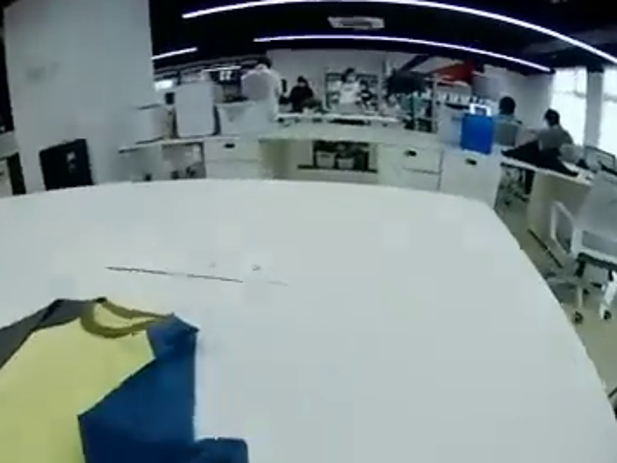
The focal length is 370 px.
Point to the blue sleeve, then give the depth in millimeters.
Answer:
(137, 443), 204 millimeters

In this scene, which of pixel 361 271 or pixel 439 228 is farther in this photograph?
pixel 439 228

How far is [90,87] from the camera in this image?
2420mm

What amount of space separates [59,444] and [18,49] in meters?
3.578

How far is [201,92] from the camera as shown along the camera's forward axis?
232.8 cm

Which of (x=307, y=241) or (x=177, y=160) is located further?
(x=177, y=160)

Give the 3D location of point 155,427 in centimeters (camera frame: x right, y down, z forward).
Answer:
(-11.6, 15.0, 23.5)

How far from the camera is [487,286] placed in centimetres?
50.7

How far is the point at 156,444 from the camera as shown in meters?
0.205

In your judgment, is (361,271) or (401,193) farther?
(401,193)

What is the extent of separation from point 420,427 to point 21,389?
39.5 centimetres

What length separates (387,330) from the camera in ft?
1.311

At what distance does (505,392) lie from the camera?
0.999 feet

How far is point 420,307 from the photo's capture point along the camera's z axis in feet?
1.469

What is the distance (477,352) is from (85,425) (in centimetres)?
39.6

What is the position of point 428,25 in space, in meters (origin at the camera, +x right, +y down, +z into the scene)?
(2.156, -3.529, 5.252)

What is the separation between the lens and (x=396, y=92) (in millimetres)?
5612

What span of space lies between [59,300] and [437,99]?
19.368 ft
